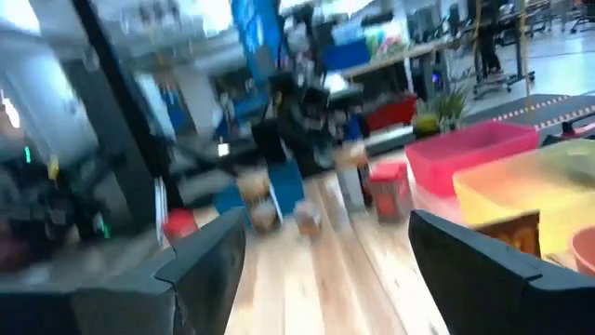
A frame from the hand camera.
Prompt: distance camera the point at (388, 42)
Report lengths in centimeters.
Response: About 264 centimeters from the camera.

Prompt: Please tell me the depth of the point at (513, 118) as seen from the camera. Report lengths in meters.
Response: Maybe 3.21 meters.

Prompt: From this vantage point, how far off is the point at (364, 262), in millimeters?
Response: 407 millimeters.

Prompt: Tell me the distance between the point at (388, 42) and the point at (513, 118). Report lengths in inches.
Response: Approximately 68 inches.

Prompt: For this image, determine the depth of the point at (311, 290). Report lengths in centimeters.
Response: Roughly 39 centimeters from the viewpoint.

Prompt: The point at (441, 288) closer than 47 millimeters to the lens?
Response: no

